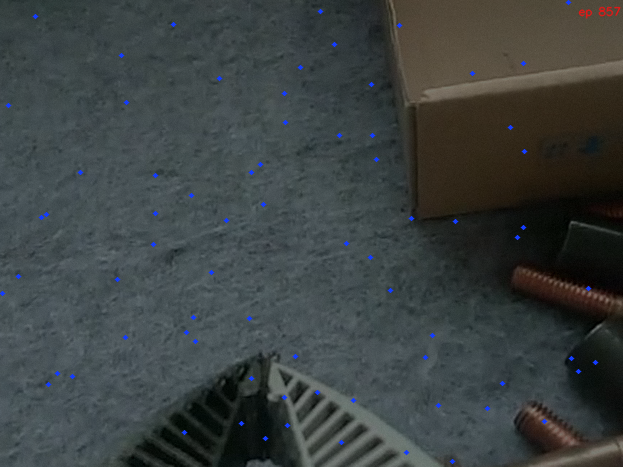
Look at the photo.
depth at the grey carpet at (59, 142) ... 10.1 in
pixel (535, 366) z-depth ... 7.0 in
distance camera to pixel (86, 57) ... 11.1 in
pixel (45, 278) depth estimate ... 8.8 in
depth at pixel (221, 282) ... 8.3 in
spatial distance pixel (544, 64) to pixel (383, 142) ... 2.4 in
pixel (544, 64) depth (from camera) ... 9.1 in
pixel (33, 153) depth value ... 10.1 in
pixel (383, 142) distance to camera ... 9.0 in
